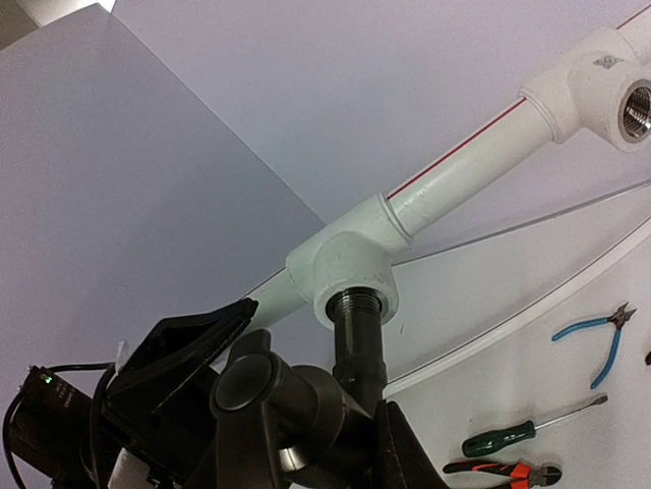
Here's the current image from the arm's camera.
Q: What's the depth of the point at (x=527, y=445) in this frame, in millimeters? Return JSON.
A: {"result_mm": 333}
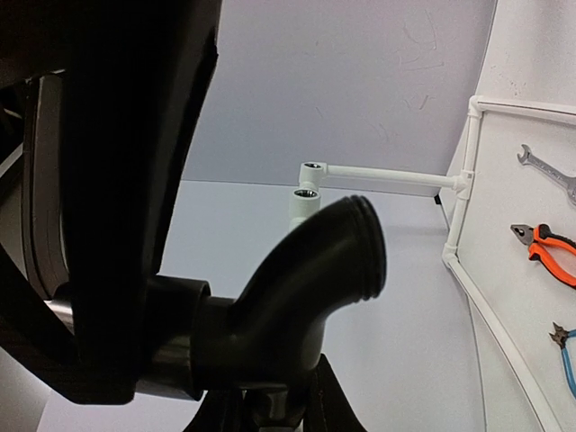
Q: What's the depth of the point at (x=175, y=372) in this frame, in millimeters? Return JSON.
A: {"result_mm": 60}
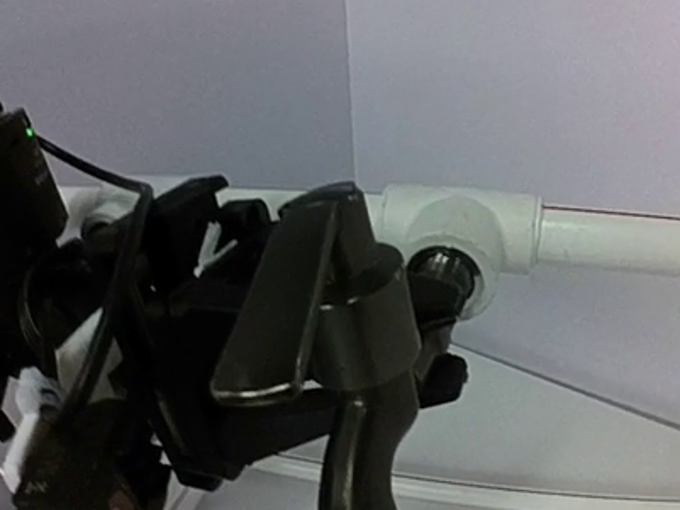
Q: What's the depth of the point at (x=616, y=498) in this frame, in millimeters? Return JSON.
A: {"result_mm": 524}
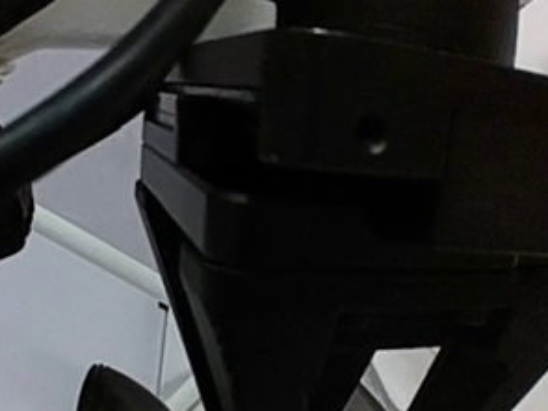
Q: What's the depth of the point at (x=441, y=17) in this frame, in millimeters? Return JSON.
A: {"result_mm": 85}
